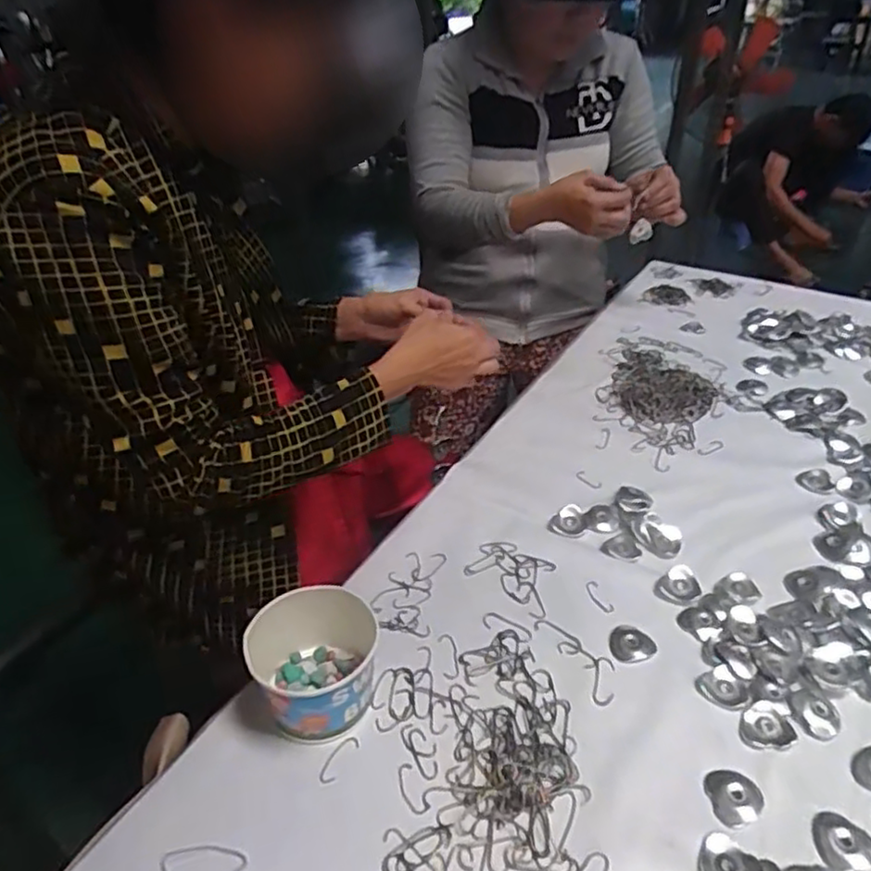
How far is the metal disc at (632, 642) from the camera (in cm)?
56.2
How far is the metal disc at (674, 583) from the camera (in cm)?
60.6
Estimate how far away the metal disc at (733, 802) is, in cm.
45.7
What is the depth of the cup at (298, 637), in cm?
50.5
